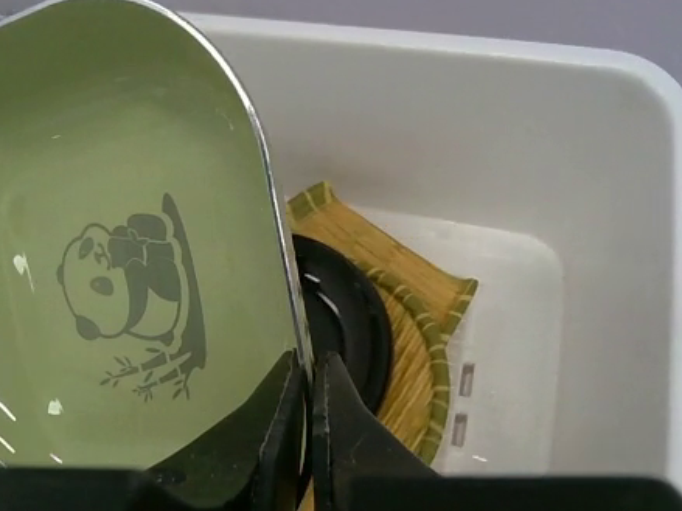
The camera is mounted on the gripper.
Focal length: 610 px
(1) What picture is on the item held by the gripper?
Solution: It has a grey drawing of a panda with a bamboo branch.
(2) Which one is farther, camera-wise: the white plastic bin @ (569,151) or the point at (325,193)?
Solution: The point at (325,193).
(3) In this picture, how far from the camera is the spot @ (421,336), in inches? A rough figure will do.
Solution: 13 in.
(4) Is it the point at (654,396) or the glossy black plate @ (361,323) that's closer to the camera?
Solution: The point at (654,396).
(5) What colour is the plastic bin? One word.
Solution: White
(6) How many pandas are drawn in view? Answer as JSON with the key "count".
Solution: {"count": 1}
